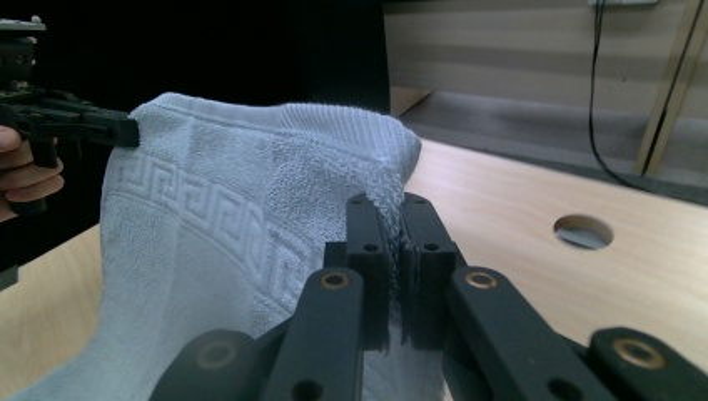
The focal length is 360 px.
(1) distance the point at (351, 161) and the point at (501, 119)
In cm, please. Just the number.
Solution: 184.7
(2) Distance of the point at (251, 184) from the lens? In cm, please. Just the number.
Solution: 19.4
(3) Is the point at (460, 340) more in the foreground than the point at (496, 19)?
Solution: yes
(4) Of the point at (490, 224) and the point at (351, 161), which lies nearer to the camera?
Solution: point at (351, 161)
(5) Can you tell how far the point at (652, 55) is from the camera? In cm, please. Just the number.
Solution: 109.7
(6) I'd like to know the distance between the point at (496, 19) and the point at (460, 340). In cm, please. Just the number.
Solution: 151.5
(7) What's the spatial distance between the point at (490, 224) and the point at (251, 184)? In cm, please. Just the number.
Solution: 27.2
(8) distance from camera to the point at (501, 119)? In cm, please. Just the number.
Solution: 179.4
